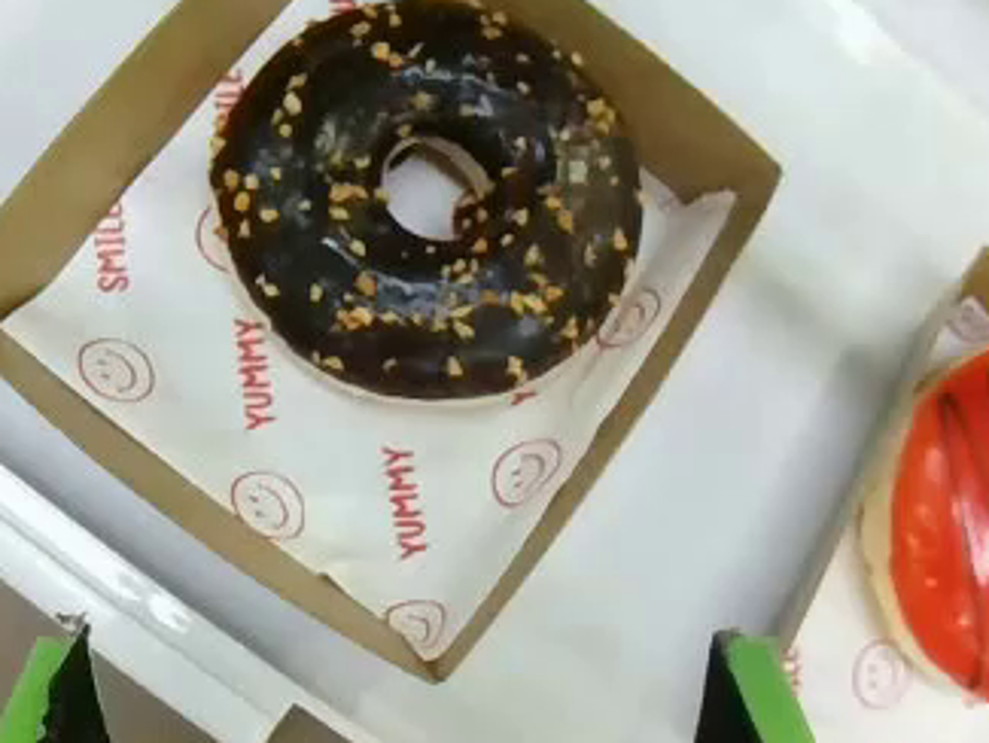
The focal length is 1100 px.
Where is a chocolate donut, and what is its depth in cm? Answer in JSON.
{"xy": [400, 315], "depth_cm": 21.6}
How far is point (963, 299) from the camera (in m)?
0.258
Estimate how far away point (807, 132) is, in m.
0.278
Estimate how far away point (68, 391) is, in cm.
22.7
